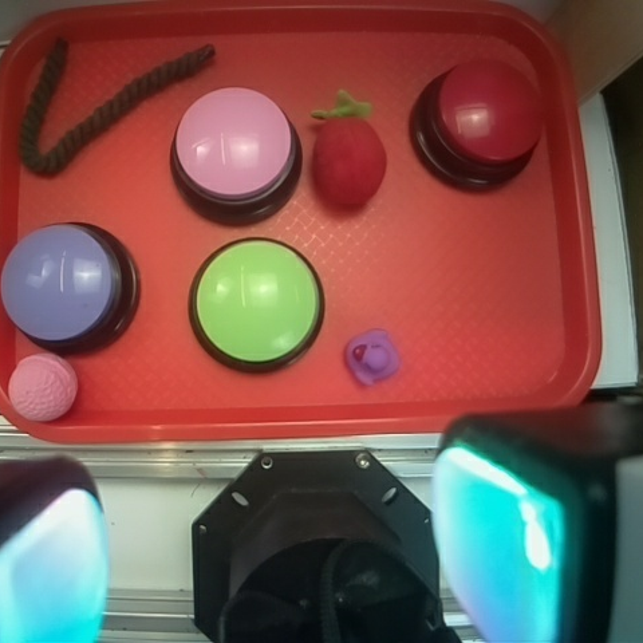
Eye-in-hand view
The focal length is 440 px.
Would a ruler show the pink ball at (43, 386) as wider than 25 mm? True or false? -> true
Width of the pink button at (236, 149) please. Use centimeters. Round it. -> 7 cm
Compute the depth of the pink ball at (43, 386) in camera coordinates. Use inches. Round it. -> 10 in
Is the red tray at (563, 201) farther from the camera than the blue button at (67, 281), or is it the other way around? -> the red tray
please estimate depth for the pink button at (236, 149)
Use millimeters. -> 268 mm
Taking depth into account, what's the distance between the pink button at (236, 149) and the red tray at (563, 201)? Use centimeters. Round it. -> 23 cm
